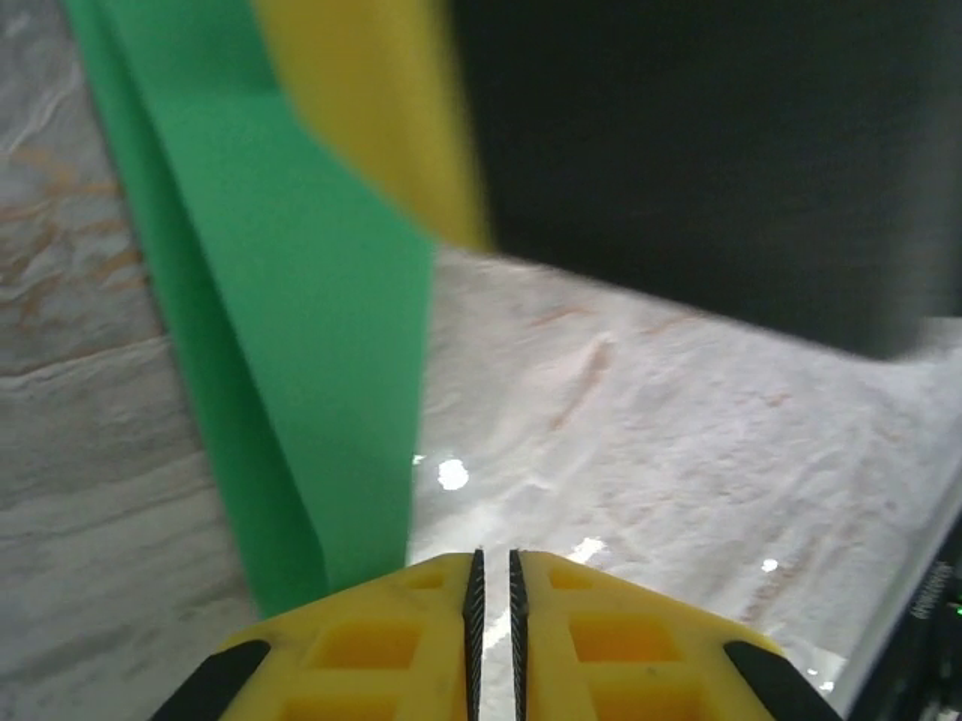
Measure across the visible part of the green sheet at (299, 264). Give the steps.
True size ≈ 3.8 cm
Opposite edges: (162, 309), (410, 228)
Size in the image = sqrt((410 - 162)^2 + (309 - 228)^2) = 261 px
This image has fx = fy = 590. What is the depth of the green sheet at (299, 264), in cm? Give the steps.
Distance = focal length * true size / size in the image = 590 * 3.8 / 261 = 8.6 cm
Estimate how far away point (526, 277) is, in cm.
11.3
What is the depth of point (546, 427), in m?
0.121
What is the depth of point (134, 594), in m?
0.077
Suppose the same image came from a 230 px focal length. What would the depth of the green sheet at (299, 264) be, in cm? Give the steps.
Distance = focal length * true size / size in the image = 230 * 3.8 / 261 = 3.3 cm
